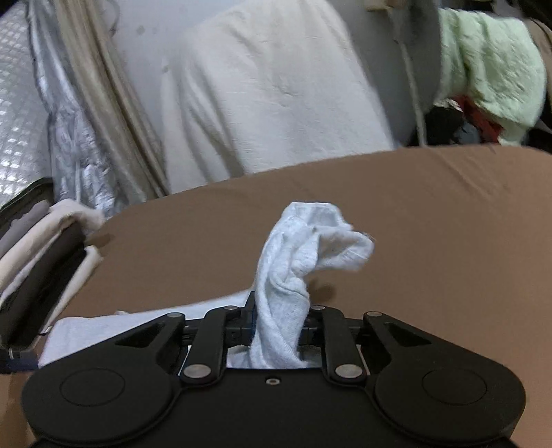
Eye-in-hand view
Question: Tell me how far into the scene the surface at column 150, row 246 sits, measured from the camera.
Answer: 52.9 centimeters.

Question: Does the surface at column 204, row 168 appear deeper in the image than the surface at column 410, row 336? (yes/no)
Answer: Yes.

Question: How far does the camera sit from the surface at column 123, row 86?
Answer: That's 94.8 centimeters.

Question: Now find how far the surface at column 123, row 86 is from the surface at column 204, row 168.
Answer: approx 72.7 centimeters

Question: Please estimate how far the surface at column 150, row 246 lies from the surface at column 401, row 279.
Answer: Straight line: 49.1 centimeters.

